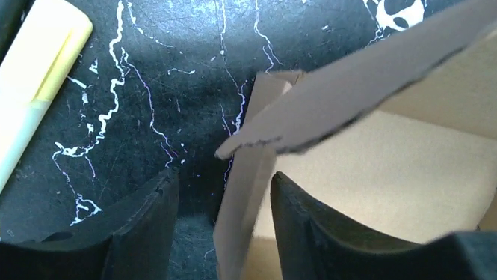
Q1. In the photo, does the box near (461, 149) need to be moved right or left to come in line with the stationary gripper?
A1. left

Q2. Say the robot moves its gripper 7cm forward in the direction it's pointing. Would the fingertips end up past where they'd be level with the box near (461, 149)? (Y/N)
A2. Y

